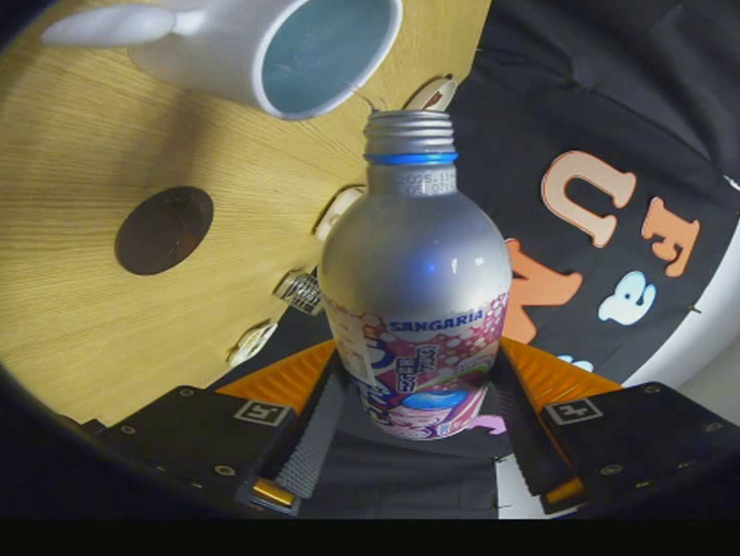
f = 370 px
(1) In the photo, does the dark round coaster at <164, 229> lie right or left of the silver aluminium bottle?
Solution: left
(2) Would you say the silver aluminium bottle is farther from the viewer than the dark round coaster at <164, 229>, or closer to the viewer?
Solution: closer
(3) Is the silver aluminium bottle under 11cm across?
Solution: Yes
